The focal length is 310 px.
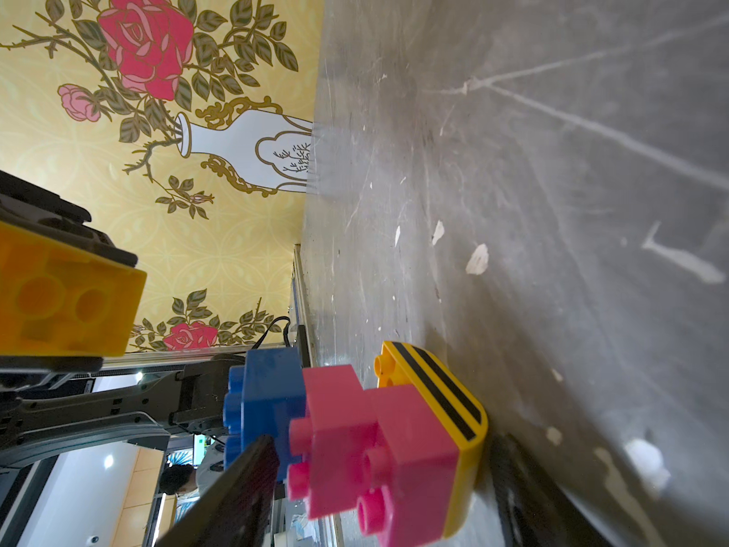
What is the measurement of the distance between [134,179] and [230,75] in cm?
21.6

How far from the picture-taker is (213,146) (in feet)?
1.59

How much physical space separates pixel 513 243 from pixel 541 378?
29 mm

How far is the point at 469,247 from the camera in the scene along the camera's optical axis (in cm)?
8.8

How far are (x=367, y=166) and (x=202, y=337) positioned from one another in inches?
25.52

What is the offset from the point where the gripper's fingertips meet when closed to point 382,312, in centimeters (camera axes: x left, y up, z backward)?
(-0.4, 3.3, -6.2)

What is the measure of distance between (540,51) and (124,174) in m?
0.59

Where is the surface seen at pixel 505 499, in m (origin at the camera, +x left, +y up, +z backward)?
(-0.031, -0.046, -0.066)

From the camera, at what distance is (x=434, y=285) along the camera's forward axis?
0.344ft

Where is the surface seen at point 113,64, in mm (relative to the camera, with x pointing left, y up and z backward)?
(322, 251, -415)

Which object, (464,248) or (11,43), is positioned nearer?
(464,248)

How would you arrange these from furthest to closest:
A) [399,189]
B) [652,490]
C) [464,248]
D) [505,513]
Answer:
[399,189] → [464,248] → [505,513] → [652,490]

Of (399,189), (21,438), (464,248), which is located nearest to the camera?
(464,248)

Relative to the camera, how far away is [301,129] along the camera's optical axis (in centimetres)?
48.5

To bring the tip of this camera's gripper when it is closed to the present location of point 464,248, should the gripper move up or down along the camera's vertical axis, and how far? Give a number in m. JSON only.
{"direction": "up", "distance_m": 0.058}

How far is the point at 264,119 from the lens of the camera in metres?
0.47

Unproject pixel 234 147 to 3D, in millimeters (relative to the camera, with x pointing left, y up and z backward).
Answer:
(199, 182, -490)

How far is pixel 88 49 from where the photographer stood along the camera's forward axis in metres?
0.40

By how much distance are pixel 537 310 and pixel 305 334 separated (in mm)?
360

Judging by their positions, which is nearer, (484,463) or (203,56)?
(484,463)

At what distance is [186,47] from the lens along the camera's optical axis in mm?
414

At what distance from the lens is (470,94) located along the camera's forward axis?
9.0 centimetres

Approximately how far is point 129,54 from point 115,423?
0.42m

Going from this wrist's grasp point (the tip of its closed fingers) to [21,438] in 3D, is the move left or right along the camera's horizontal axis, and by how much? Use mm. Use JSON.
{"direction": "left", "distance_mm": 325}

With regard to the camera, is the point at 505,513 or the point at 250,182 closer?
the point at 505,513

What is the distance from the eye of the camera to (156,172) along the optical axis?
492mm

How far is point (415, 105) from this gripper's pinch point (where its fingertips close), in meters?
0.12
